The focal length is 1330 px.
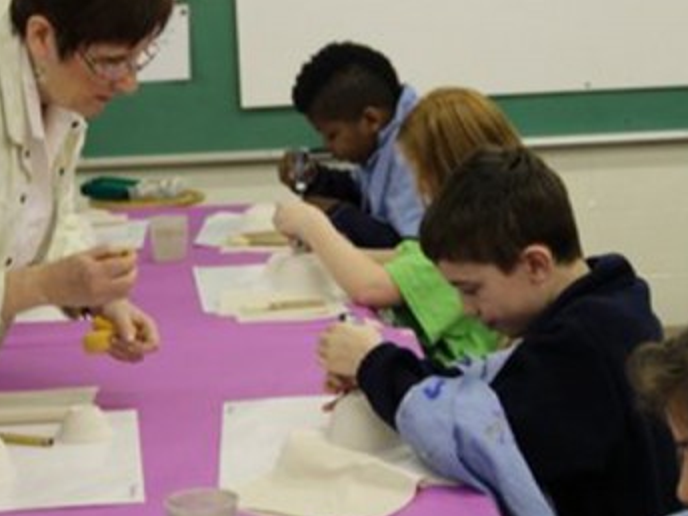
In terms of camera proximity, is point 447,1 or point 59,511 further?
point 447,1

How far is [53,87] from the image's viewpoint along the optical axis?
2.06 metres

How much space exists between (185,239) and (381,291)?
2.36 feet

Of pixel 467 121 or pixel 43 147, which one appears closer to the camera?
pixel 43 147

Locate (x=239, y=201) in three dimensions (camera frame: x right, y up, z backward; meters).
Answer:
(-0.37, 0.20, -4.63)

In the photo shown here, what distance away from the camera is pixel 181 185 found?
13.7 ft

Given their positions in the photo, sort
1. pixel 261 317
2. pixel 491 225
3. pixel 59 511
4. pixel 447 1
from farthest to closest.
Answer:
pixel 447 1, pixel 261 317, pixel 491 225, pixel 59 511

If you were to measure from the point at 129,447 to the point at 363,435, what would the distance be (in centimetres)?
33

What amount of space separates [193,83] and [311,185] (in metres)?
0.87

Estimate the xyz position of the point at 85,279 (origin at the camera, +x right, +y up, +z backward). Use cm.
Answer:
(-38, -3, -193)

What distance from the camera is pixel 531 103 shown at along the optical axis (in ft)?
15.1

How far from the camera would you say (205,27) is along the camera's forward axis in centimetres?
448

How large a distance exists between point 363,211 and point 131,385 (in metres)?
1.47

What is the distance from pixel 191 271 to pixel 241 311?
46 centimetres

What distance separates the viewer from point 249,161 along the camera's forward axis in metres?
4.60

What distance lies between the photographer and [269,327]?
2514 mm

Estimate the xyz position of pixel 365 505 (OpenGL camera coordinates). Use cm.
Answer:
(2, -30, -162)

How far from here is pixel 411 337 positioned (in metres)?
2.40

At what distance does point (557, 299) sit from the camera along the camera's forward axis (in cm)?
190

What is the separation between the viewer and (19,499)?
1675 millimetres

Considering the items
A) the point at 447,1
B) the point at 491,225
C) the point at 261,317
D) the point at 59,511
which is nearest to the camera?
the point at 59,511

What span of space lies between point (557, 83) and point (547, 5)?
0.88ft
